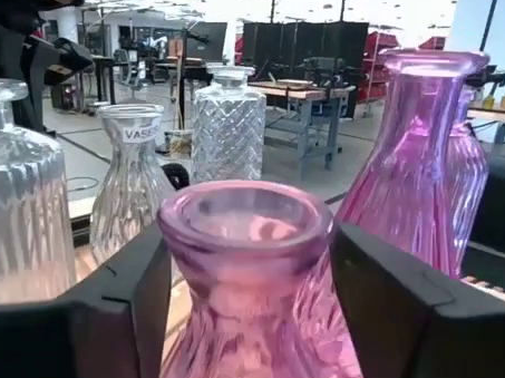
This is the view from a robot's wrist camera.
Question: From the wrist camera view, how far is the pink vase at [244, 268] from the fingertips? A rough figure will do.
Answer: Around 2 cm.

